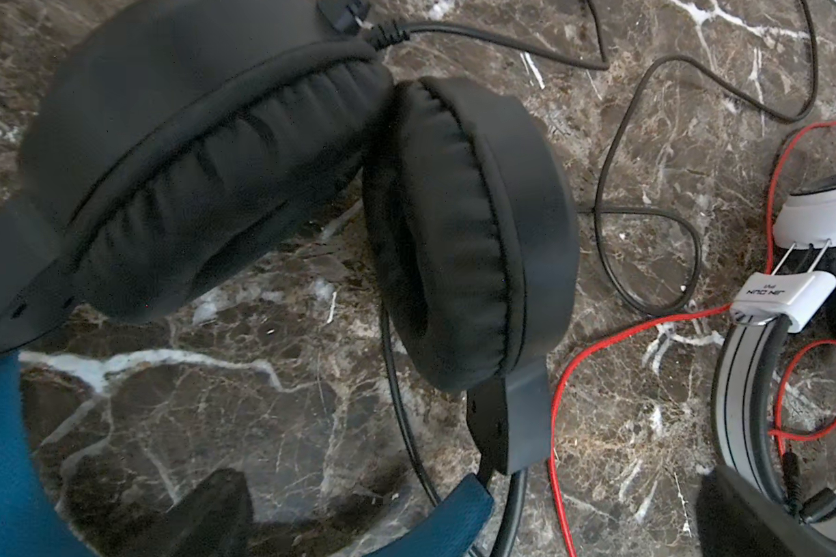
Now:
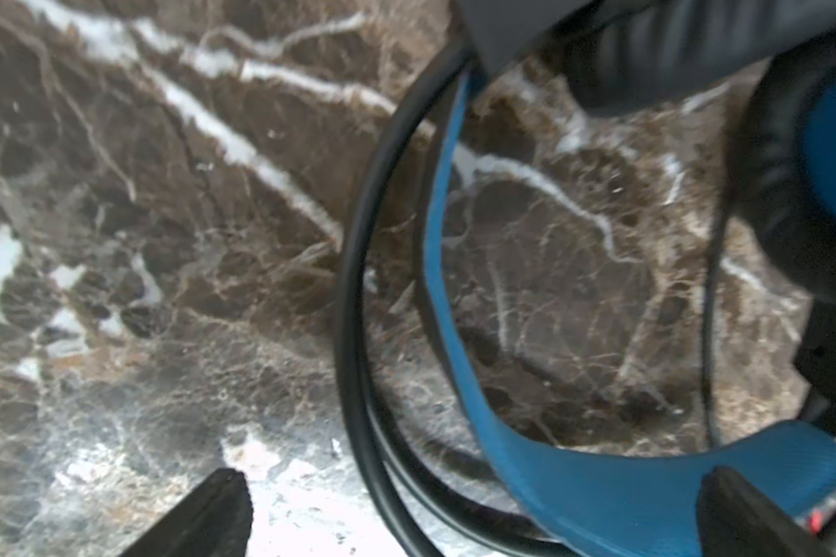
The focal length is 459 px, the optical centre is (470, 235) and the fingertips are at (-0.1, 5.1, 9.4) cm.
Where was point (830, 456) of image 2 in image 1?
[475, 507]
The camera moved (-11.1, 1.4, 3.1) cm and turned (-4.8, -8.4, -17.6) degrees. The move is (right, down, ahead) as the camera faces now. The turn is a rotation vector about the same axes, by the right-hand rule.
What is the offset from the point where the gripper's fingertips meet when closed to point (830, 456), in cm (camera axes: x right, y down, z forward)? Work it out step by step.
Same point in image 1: (475, 507)
Lens distortion: small
Without the rotation = (475, 507) rotated by (4.8, 8.4, 17.6) degrees = (466, 457)
Disparity in x = 466 - 830 = -364 px
Pixels from centre = 466 - 470 = -4 px
Depth = (focal length × move right - pixels from centre × move ahead) / disparity = (459 × (-11.1) - (-4) × 3.1) / (-364) = (-5094.9 - (-12.4)) / (-364) = -5082.5 / (-364) = 14.0 cm
Right of the camera ≈ 11.0 cm
Down from the camera ≈ 6.3 cm
Offset = (right, down, depth) - fingertips = (11.0, 6.3, 14.0) - (-0.1, 5.1, 9.4) = (11.1, 1.2, 4.6) cm
Between the fingers? no
